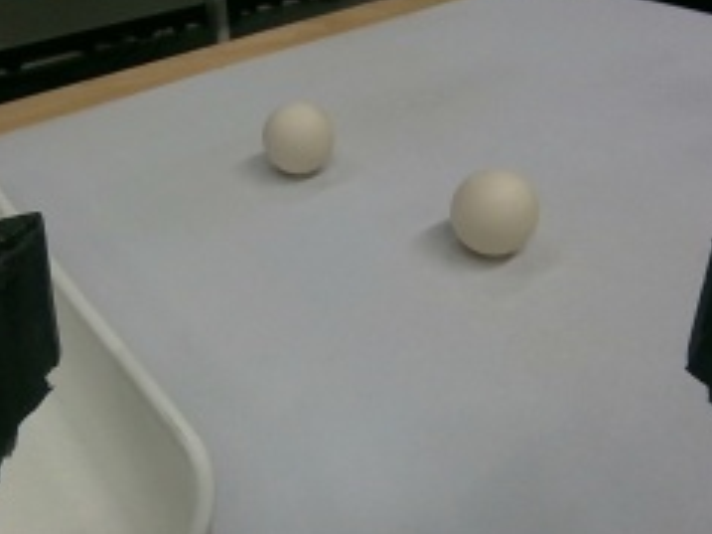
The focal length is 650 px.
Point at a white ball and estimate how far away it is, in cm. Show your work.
Position in the image: (496, 210)
Edges: (451, 213), (537, 213)
Apparent span = 537 − 451 = 86 px
Physical span ≈ 3.7 cm
Distance = focal length × physical span ÷ apparent span = 650 × 3.7 ÷ 86 = 28.0 cm
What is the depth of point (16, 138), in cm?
40.7
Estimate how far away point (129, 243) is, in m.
0.313
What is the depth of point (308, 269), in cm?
29.5
